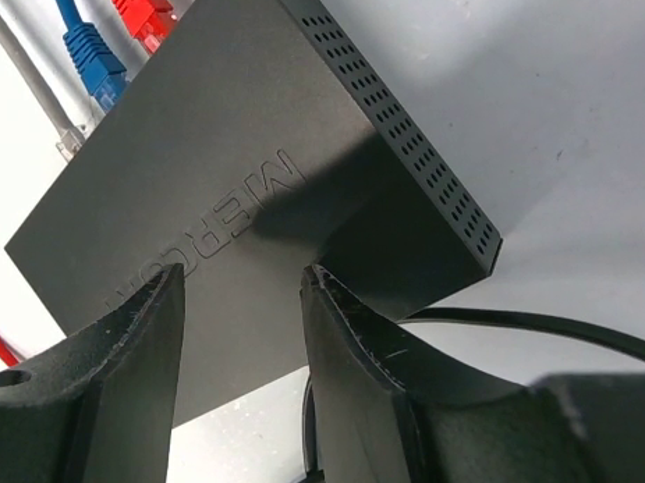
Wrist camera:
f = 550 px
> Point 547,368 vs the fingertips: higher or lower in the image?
Lower
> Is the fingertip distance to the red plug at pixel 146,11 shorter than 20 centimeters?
Yes
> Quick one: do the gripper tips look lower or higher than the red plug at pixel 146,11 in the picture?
Lower
